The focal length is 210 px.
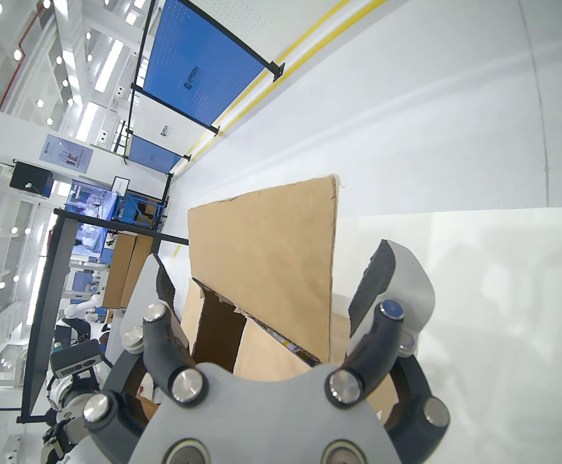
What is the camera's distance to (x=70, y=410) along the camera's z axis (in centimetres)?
29.8

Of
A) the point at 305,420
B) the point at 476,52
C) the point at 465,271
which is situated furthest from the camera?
the point at 476,52

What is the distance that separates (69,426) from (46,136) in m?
4.985

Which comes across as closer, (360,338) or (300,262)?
(360,338)

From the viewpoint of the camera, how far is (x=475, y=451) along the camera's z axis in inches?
6.96

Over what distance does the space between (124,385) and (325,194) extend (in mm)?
122

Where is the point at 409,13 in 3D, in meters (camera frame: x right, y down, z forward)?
(0.738, -1.233, 1.038)

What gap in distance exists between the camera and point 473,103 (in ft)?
2.396

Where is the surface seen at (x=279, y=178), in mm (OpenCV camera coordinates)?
(24, -423, 1610)

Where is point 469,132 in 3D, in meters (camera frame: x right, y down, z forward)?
(0.709, -0.384, 0.729)

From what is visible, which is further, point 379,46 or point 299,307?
point 379,46

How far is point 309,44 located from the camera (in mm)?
1700

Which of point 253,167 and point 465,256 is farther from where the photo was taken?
point 253,167

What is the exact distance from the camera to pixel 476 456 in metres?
0.175

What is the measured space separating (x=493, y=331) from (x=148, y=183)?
4969mm

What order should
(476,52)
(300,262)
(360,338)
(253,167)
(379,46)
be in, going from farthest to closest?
(253,167)
(379,46)
(476,52)
(300,262)
(360,338)

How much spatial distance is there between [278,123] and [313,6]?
0.882m

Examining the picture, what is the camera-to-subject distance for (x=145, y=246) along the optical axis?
85.8cm

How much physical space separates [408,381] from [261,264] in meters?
0.122

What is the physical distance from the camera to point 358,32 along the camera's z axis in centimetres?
130.5

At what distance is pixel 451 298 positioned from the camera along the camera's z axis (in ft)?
0.722

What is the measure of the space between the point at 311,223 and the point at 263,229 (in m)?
0.050

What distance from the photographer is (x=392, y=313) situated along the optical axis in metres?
0.073
